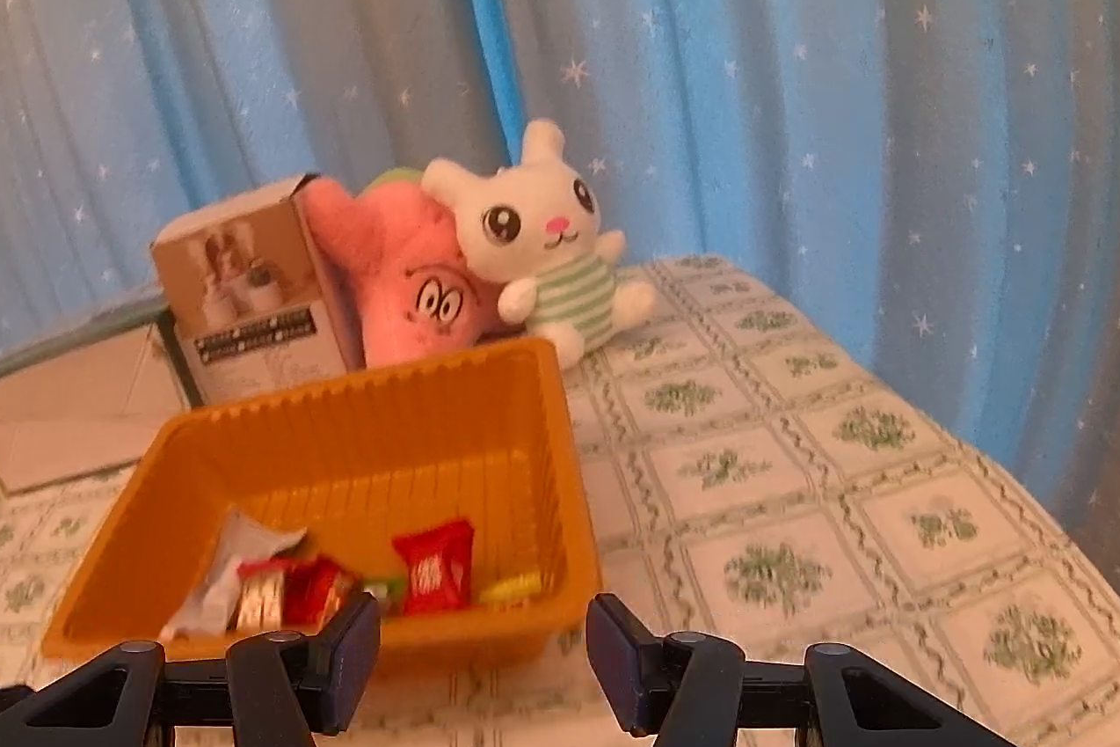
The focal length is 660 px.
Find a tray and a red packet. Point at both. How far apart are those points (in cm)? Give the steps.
Tray: at (327, 414), depth ≈ 41.3 cm
Red packet: at (434, 568), depth ≈ 31.1 cm
Offset across the image ≈ 11.0 cm
Depth offset = 41.3 − 31.1 = 10.2 cm
Total distance = √(offset across the image² + depth offset²) = √(11.0² + 10.2²) = 15.0 cm
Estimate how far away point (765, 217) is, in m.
0.684
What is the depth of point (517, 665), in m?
0.286
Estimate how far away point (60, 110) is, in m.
0.698
